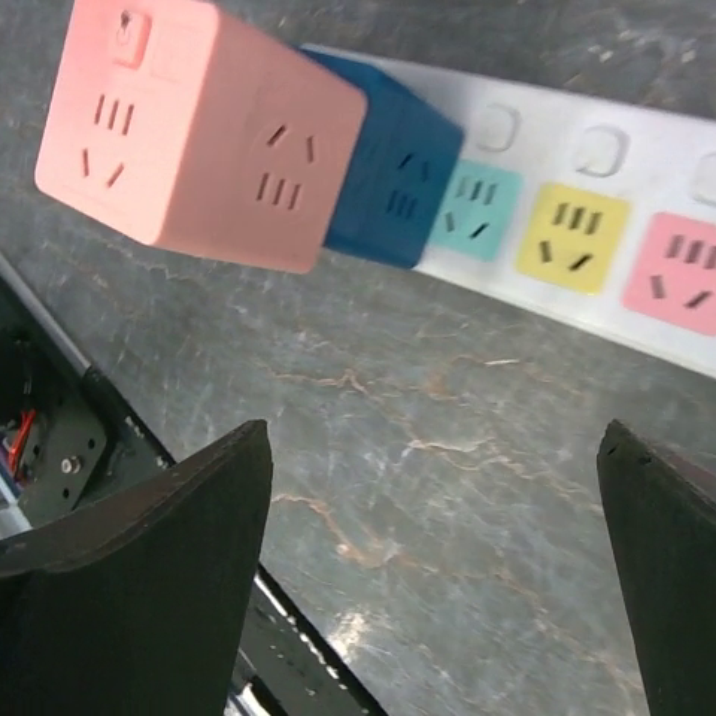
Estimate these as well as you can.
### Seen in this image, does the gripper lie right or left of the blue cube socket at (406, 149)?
Right

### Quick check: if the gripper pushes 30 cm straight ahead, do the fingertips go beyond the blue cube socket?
Yep

